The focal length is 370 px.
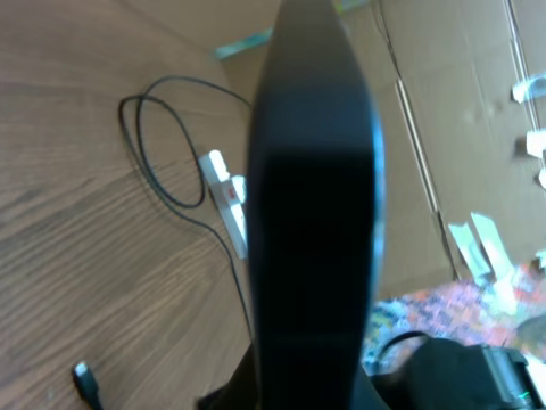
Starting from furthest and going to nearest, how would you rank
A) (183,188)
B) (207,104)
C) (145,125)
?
(207,104)
(183,188)
(145,125)

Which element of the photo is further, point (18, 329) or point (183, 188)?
point (183, 188)

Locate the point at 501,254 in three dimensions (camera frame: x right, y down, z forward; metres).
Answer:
(0.665, 0.144, 1.015)

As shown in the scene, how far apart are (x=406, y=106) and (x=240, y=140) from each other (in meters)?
0.459

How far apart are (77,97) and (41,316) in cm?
23.8

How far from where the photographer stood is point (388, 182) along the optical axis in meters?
1.032

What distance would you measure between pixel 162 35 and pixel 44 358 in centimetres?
58.4

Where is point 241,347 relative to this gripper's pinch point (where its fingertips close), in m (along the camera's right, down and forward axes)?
(-0.057, 0.196, 0.505)

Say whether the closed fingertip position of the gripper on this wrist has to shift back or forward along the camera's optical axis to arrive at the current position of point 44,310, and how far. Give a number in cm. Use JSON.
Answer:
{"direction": "forward", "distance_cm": 20.7}

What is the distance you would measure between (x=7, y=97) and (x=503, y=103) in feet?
3.436

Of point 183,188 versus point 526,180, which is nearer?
point 183,188

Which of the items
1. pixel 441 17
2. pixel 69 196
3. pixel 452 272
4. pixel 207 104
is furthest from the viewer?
pixel 452 272

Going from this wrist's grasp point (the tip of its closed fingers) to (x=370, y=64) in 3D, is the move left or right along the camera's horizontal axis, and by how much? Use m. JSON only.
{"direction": "right", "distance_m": 0.255}

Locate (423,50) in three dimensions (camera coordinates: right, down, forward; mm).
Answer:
(400, -409, 943)

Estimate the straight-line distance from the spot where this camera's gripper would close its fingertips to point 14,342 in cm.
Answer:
26.5

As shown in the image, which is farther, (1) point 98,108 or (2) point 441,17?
(2) point 441,17

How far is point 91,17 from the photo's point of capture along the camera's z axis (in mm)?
493

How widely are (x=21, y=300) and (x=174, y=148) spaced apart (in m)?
0.352

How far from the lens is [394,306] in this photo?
3.618ft

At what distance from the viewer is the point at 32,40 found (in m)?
0.384

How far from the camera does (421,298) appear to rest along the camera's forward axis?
1.085 metres

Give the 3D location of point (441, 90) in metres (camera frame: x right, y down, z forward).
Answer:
(0.455, -0.308, 0.954)

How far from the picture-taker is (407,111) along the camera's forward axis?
38.68 inches

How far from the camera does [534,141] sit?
93.6 centimetres

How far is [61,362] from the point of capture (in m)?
0.300

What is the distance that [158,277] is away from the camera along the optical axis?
453 mm

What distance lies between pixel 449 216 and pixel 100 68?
92.5cm
